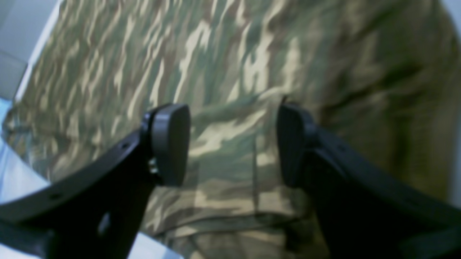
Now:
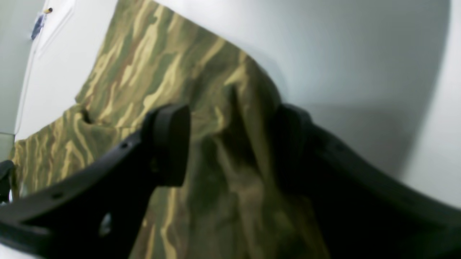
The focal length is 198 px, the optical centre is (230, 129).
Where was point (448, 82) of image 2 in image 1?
out of view
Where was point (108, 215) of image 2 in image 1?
on the gripper
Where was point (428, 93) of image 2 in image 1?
out of view
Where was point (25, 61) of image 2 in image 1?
out of view
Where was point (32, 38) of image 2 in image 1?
out of view
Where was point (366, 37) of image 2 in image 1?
out of view
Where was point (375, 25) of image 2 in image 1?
out of view
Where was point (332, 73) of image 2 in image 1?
out of view
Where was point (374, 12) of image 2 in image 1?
out of view
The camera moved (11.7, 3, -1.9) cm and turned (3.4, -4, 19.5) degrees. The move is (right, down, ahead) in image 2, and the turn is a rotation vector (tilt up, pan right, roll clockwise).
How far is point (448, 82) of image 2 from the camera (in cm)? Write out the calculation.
In image 1: out of view, so can't triangulate
Depth: about 8.4 cm
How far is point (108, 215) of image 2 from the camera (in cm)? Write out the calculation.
In image 1: it moves with the camera, so can't triangulate
Depth: about 6.5 cm
